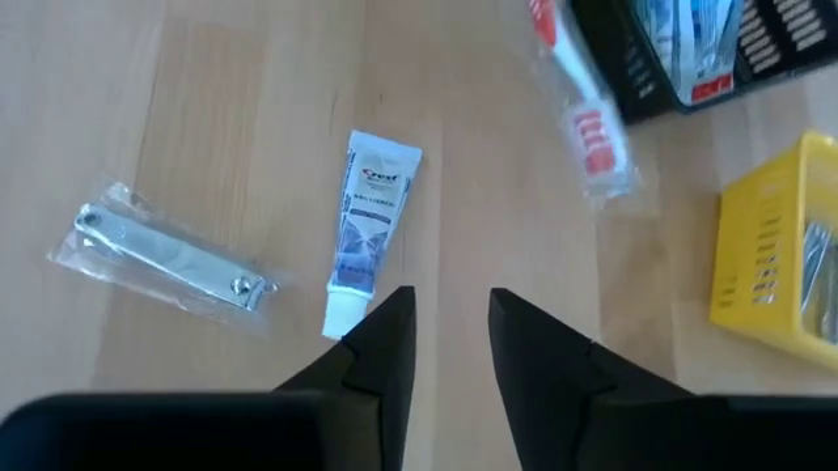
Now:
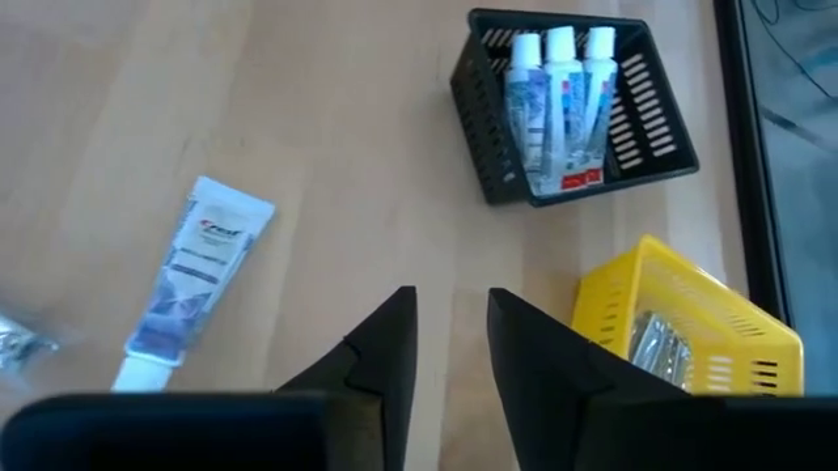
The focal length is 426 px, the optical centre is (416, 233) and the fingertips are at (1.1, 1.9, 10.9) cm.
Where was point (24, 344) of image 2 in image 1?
[253, 287]
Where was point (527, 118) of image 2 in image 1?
[654, 27]
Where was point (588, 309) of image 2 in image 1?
[736, 225]
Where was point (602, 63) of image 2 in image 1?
out of view
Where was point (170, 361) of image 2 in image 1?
[367, 293]
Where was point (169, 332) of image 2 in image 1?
[362, 268]
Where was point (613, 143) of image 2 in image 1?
[742, 44]
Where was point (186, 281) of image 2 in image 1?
[366, 223]
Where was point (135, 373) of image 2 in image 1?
[340, 306]
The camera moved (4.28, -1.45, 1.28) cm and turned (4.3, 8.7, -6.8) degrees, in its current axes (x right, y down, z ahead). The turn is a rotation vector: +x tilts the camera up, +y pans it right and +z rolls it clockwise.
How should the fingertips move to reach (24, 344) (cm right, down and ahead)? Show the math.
Match in image 1: (253, 287)
Lens distortion: small
Without the rotation = (253, 287) rotated by (-4.3, -8.7, 6.8) degrees = (163, 300)
Shift in x = 163 − 24 = 139 px
Pixels from centre = 163 − 416 = -253 px
Depth = (focal length × move right − pixels from centre × move ahead) / shift = (426 × 4.28 − (-253) × 1.28) / 139 = (1823.28 − (-323.84)) / 139 = 2147.12 / 139 = 15.4 cm
Right of the camera ≈ -14.4 cm
Down from the camera ≈ 4.1 cm
Offset = (right, down, depth) − fingertips = (-14.4, 4.1, 15.4) − (1.1, 1.9, 10.9) = (-15.5, 2.2, 4.5) cm
Between the fingers? no
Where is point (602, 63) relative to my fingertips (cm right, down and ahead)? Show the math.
Match in image 1: out of view, so can't triangulate
Estimated depth ≈ 26.7 cm
Right of the camera ≈ 11.8 cm
Down from the camera ≈ -10.8 cm
Offset = (right, down, depth) − fingertips = (11.8, -10.8, 26.7) − (1.1, 1.9, 10.9) = (10.7, -12.7, 15.8) cm
Between the fingers? no
